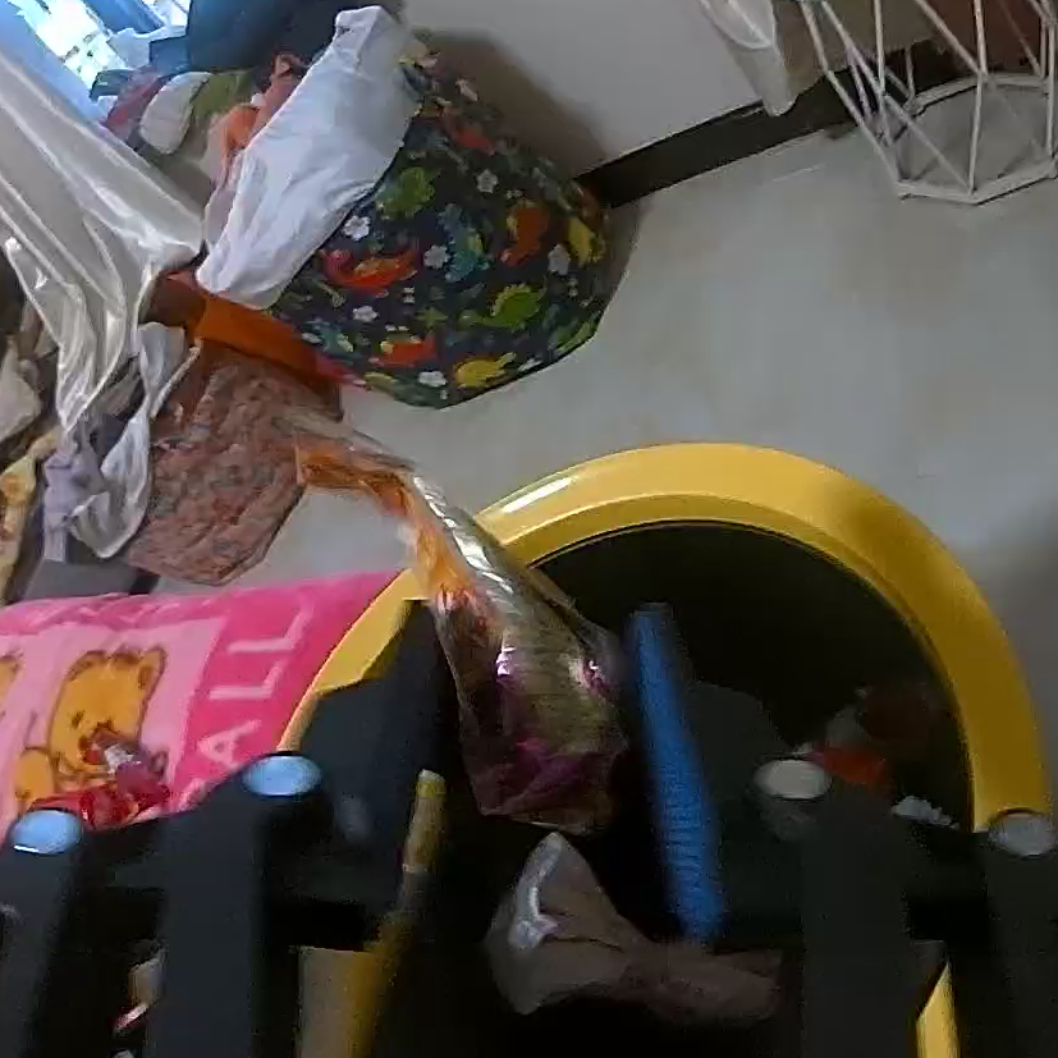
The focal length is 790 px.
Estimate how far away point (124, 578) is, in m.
1.58
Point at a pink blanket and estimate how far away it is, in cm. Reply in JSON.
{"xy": [206, 677], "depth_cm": 40.3}
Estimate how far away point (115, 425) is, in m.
1.40
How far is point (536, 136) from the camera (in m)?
1.44
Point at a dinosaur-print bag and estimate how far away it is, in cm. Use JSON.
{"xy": [462, 273], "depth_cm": 117.3}
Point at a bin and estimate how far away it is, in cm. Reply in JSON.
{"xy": [732, 544], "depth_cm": 26.2}
